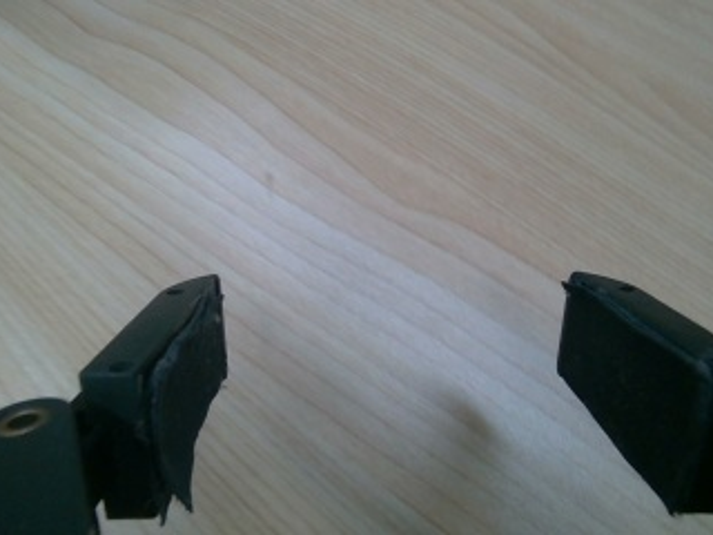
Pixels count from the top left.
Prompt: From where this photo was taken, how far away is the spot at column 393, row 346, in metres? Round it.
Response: About 0.13 m from the camera.

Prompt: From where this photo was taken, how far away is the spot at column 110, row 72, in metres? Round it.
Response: About 0.17 m from the camera.

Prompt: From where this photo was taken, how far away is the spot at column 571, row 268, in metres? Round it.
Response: About 0.15 m from the camera.

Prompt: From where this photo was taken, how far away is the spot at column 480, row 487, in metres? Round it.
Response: About 0.12 m from the camera.

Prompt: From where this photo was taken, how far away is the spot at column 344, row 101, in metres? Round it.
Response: About 0.17 m from the camera.

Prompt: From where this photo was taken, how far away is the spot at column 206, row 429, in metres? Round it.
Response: About 0.12 m from the camera.

